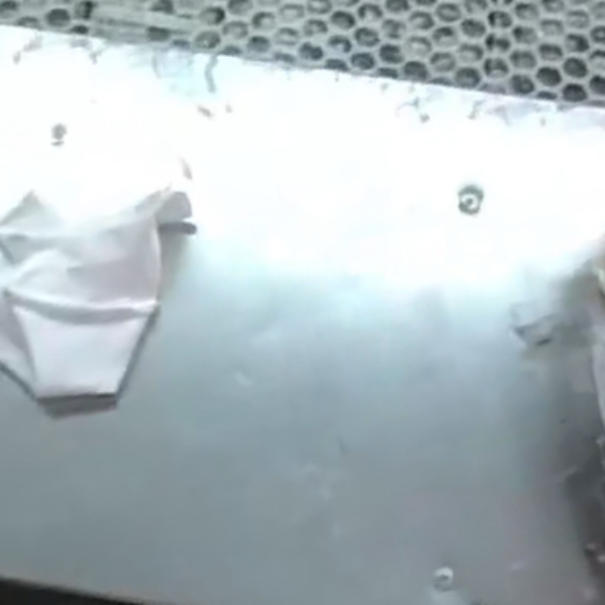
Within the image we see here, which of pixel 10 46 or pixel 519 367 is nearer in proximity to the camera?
pixel 519 367

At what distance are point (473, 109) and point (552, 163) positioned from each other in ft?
0.14

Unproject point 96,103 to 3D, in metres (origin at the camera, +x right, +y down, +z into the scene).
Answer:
(-0.093, -0.091, 0.500)

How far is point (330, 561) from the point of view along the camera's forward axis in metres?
0.44

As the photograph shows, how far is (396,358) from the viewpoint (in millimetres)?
461

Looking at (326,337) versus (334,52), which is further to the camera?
(334,52)

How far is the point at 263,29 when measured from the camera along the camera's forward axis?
541mm

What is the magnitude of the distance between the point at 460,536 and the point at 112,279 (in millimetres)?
174

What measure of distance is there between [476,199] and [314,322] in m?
0.09

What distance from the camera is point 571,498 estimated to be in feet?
1.46

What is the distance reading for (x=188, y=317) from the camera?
0.47 metres

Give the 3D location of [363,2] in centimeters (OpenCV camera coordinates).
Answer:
(3.1, -15.1, 54.7)

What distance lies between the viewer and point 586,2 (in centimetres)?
54.2

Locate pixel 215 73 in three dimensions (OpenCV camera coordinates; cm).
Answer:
(-4.0, -10.6, 50.6)

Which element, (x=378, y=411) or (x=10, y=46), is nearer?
(x=378, y=411)

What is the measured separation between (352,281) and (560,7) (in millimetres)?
190

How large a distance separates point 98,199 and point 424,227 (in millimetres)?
143

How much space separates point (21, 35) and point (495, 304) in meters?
0.25

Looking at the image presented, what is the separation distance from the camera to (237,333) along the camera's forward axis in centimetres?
46.4

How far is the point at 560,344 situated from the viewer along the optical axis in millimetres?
463

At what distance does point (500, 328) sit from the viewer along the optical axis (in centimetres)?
46.3
